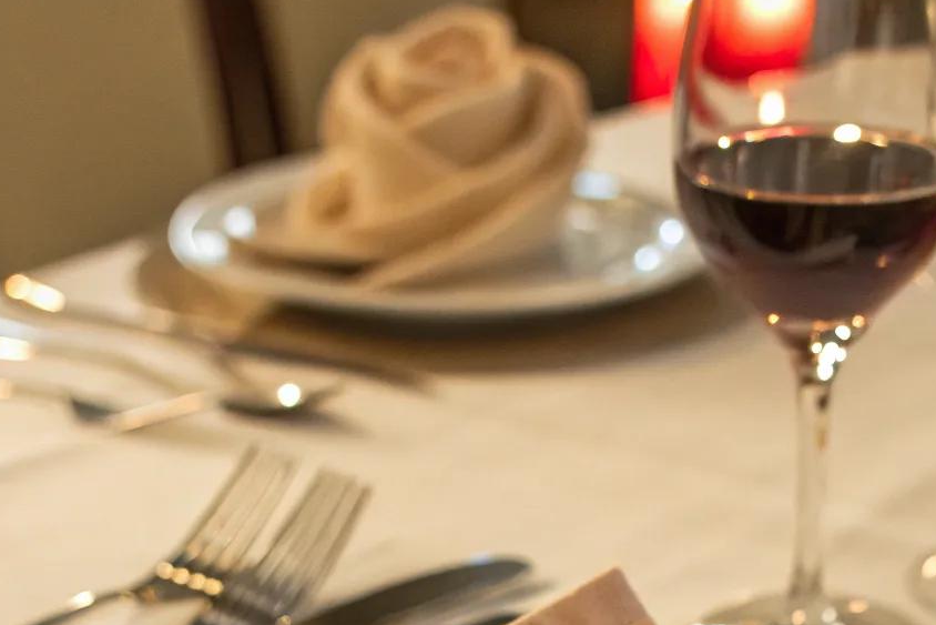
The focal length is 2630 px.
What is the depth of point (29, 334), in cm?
107.1
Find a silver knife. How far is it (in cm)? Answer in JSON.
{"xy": [194, 331], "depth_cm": 107.7}
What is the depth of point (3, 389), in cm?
103.3
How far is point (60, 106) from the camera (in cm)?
146.6
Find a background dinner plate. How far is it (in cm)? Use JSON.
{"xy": [537, 283], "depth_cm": 109.2}
